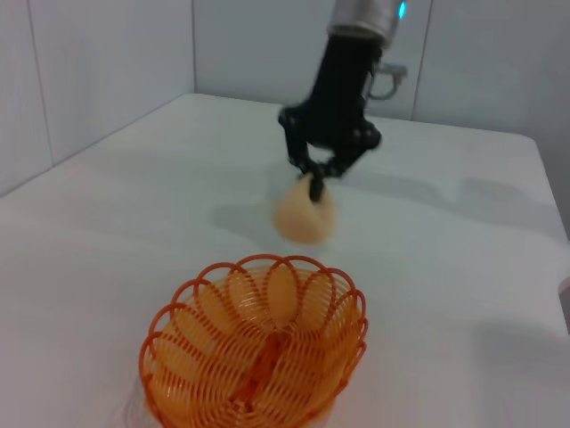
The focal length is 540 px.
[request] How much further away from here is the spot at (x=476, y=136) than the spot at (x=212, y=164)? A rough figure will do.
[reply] About 142 millimeters further away.
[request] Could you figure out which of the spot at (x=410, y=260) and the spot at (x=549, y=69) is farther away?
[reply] It's the spot at (x=549, y=69).
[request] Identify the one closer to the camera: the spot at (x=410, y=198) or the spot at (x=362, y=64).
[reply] The spot at (x=362, y=64) is closer to the camera.
